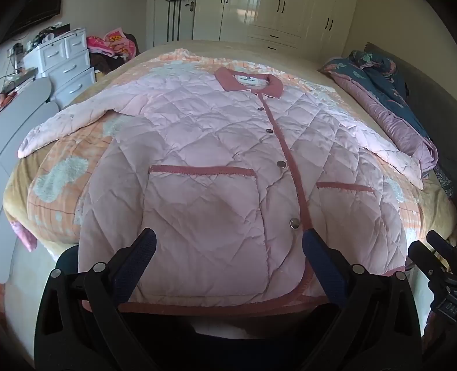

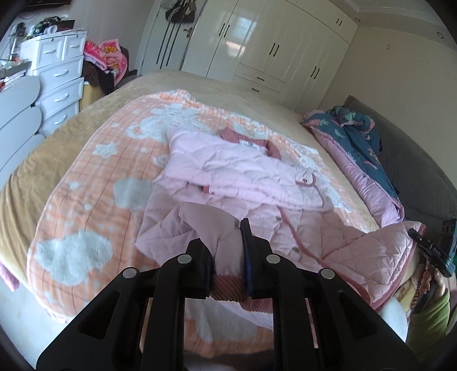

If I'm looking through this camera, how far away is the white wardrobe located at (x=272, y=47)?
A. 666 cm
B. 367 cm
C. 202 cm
C
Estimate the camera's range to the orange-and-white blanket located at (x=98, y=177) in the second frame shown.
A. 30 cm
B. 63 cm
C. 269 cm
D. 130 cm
A
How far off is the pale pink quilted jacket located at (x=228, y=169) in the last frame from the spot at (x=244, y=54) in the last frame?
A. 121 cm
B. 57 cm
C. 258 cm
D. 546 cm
C
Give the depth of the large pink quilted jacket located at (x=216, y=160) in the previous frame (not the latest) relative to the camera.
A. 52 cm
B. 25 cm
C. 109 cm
B
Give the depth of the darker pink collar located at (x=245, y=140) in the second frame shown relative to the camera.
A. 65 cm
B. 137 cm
A
